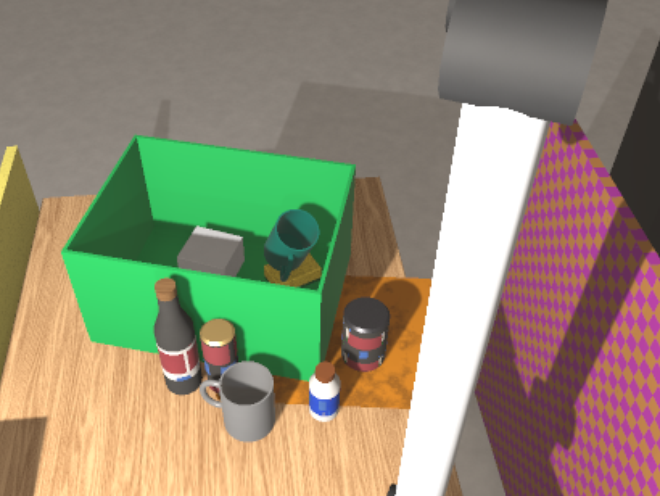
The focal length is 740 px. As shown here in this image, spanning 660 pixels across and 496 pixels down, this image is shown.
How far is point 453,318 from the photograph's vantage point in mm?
531

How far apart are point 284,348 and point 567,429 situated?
618 millimetres

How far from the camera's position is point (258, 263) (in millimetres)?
1393

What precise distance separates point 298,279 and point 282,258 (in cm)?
7.1

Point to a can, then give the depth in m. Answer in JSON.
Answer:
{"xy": [218, 348], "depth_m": 1.102}

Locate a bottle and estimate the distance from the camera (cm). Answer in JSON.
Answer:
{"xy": [324, 393], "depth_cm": 110.8}

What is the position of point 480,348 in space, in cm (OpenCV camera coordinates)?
(11.3, 7.6, 56.1)

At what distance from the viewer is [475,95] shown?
39.0cm

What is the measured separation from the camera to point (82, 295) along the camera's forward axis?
46.02 inches

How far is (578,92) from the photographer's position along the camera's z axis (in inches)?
14.44

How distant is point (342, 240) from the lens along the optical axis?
122.7 centimetres

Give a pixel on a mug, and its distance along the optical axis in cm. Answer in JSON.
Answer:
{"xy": [293, 235], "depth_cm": 135.8}

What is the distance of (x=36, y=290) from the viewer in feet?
4.388

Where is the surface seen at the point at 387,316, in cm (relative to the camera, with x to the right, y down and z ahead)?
(9.0, 10.8, 117.1)

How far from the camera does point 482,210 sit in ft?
1.478

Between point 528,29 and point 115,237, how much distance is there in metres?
1.032

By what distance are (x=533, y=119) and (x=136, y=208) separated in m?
1.058
